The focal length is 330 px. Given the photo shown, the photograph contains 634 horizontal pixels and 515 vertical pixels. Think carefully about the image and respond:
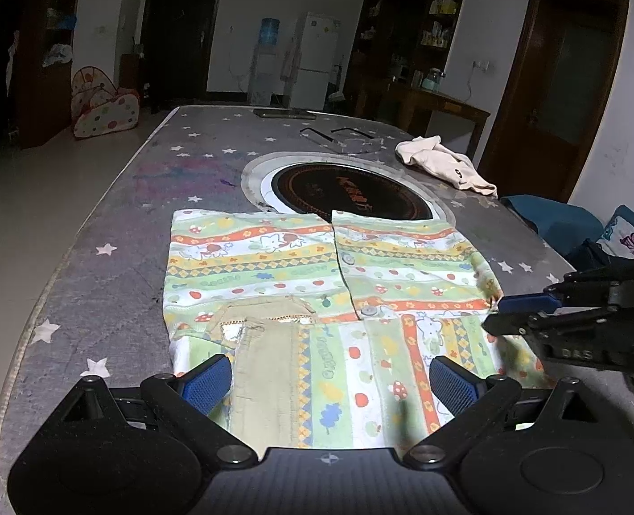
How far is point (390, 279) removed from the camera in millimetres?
302

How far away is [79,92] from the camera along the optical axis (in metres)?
2.73

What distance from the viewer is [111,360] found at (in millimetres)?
185

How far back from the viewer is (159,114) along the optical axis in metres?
3.37

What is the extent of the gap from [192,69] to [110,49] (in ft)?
4.60

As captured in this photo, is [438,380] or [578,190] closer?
[438,380]

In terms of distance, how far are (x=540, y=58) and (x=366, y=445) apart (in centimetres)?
281.1

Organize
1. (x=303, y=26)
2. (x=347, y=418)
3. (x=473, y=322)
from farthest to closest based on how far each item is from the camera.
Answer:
(x=303, y=26) > (x=473, y=322) > (x=347, y=418)

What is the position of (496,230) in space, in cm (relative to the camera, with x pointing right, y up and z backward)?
(28.2, 4.5, -46.9)

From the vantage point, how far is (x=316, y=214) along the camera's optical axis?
38.3 centimetres

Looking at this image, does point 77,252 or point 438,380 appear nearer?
point 438,380

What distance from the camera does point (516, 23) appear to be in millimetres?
1710

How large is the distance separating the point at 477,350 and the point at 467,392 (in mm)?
155

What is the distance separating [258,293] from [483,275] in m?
0.23

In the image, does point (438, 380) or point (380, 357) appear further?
point (380, 357)

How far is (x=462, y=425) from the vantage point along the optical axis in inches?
2.59

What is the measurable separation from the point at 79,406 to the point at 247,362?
0.12m

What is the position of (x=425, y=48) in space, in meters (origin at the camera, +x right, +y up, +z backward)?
(1.121, 2.263, -2.903)

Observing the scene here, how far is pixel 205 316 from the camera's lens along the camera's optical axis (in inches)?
8.77

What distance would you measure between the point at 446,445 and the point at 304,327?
15.9cm

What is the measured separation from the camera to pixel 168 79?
389.0 centimetres

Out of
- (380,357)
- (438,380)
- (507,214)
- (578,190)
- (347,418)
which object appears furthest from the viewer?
(578,190)

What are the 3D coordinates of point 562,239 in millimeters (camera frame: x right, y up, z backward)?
(1019, 95, -1101)
